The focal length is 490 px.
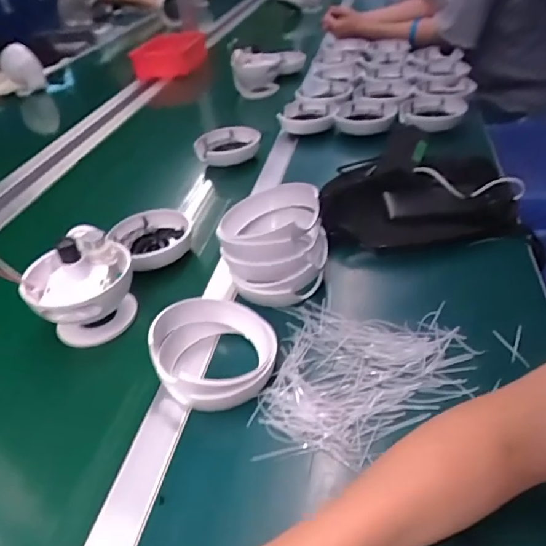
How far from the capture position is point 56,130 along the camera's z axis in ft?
5.432

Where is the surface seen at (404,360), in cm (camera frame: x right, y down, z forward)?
(13.0, 8.6, 48.3)

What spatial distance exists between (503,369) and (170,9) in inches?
95.61

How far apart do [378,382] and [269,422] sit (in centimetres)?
11.0

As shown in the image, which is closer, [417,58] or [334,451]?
[334,451]

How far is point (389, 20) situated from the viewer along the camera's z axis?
4.427ft

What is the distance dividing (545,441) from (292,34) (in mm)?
2446

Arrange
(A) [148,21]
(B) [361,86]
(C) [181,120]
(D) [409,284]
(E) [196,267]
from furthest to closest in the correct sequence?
(A) [148,21], (C) [181,120], (B) [361,86], (E) [196,267], (D) [409,284]

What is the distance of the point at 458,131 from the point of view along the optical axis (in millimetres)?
853

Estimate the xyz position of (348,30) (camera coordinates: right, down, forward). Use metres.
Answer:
(0.230, -0.740, 1.496)

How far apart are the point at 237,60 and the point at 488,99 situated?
2.223 feet

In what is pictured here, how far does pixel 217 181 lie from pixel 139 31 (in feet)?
5.596

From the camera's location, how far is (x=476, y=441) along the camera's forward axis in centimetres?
32.2

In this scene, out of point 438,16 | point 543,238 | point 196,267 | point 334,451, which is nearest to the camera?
point 334,451

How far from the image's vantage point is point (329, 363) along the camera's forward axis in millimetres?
491

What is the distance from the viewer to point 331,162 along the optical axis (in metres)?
0.872

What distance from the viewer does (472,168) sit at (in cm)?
77.7

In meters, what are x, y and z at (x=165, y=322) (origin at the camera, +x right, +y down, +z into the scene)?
(-0.111, 0.051, 0.506)

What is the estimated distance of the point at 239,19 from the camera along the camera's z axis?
2229mm

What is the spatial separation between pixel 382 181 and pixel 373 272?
0.512ft

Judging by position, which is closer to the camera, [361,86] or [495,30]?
[361,86]

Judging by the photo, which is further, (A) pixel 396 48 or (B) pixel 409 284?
(A) pixel 396 48

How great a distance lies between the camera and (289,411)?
447 millimetres
